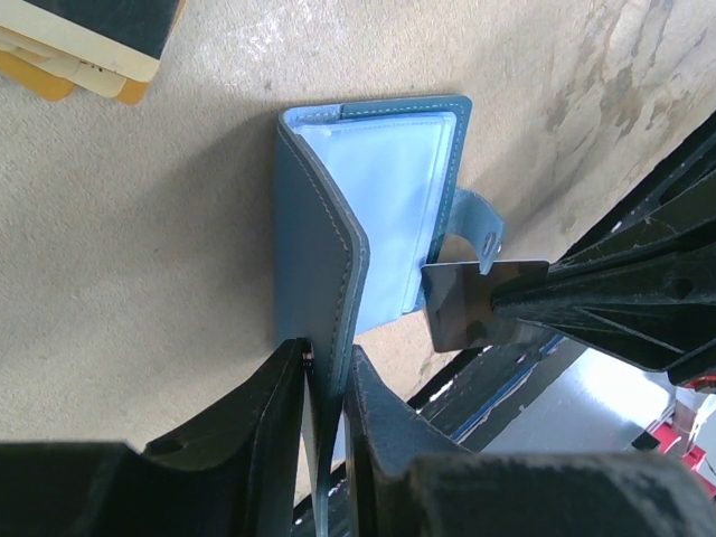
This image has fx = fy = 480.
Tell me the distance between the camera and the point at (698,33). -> 0.263 m
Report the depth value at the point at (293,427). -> 0.101 m
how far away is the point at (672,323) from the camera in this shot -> 0.203 m
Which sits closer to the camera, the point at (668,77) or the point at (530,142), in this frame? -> the point at (530,142)
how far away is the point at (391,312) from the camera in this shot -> 0.219 m
